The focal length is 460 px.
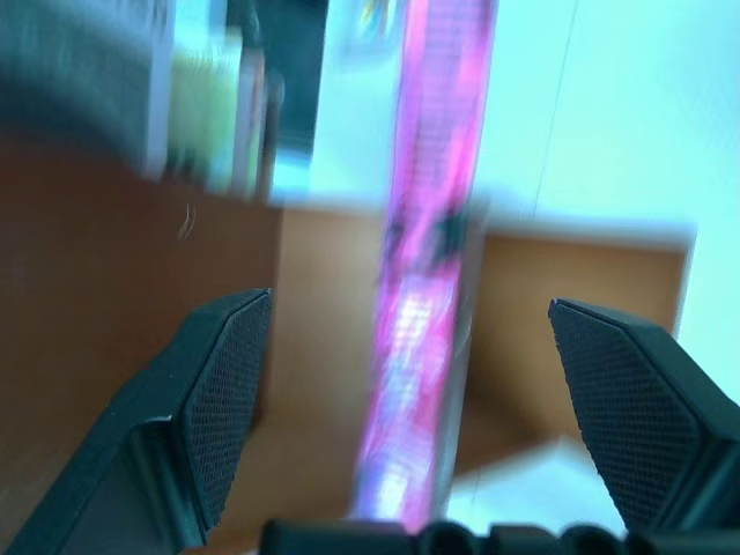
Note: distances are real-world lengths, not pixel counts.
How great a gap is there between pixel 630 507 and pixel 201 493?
0.227 feet

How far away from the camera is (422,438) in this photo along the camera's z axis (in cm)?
10.8

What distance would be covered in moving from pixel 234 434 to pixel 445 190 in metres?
0.065

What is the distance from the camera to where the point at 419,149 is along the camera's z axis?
0.325 ft

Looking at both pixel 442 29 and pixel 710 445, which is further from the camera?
pixel 442 29

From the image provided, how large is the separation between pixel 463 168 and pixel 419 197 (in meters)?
0.011

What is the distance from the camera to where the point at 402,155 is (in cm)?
10.0

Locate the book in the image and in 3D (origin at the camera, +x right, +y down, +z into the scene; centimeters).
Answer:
(428, 230), at (1.3, -1.1, 10.1)

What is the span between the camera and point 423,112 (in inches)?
3.83

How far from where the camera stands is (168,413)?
0.200 feet

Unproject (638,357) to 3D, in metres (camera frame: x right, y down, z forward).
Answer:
(0.045, 0.013, 0.075)

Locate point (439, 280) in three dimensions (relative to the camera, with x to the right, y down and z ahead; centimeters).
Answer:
(1.5, 0.0, 10.1)

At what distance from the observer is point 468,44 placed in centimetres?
9.4

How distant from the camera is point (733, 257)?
255 mm

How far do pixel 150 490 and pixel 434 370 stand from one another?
6.2cm

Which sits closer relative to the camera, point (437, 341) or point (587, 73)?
point (437, 341)

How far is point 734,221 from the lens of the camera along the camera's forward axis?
25.5 cm

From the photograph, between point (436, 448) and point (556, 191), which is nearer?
point (436, 448)
